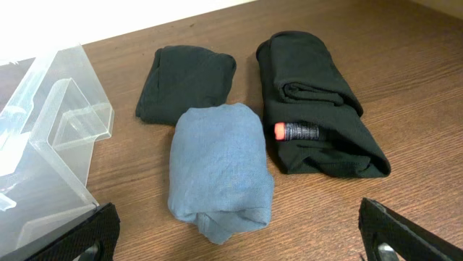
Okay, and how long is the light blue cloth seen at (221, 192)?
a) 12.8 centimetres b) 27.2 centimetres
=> a
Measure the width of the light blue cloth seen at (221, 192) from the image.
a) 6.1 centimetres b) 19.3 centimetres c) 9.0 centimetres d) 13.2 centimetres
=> c
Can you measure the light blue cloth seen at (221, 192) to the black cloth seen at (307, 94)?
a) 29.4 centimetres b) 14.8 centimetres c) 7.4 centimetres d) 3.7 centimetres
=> b
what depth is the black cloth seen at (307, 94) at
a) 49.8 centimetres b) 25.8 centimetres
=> b
